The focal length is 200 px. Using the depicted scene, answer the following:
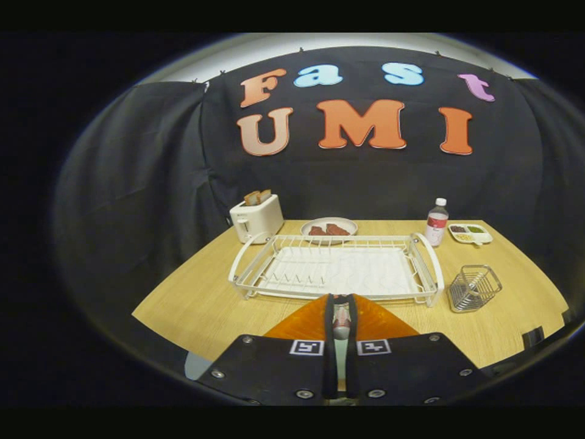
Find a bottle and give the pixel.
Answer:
(436,222)

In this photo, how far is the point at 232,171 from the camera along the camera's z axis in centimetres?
95.7

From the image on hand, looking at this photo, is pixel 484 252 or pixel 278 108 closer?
pixel 484 252

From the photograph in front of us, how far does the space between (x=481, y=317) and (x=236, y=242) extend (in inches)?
30.56

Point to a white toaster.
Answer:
[255, 219]

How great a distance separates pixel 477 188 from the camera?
0.57 metres

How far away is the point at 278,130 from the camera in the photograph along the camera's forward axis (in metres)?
0.78

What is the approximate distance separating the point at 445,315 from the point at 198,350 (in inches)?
19.35

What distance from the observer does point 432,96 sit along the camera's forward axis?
0.48m

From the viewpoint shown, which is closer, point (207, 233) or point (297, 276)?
point (297, 276)

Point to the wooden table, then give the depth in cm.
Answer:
(202, 299), 42.7 cm

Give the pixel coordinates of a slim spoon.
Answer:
[340, 320]

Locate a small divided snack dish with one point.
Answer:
(470, 233)

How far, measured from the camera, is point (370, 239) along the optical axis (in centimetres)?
51.0

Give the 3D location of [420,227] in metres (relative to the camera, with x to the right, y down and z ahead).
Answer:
(0.490, 0.033, 0.655)

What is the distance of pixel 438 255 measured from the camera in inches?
18.04

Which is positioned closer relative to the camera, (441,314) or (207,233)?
(441,314)

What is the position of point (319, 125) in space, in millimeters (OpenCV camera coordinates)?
(87, -431, 717)

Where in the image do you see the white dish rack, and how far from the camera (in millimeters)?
[336,268], 482 millimeters

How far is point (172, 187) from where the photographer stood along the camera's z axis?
0.88 m

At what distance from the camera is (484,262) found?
36.1 centimetres

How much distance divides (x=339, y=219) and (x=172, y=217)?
2.748ft

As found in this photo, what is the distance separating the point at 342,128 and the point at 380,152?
0.19 metres
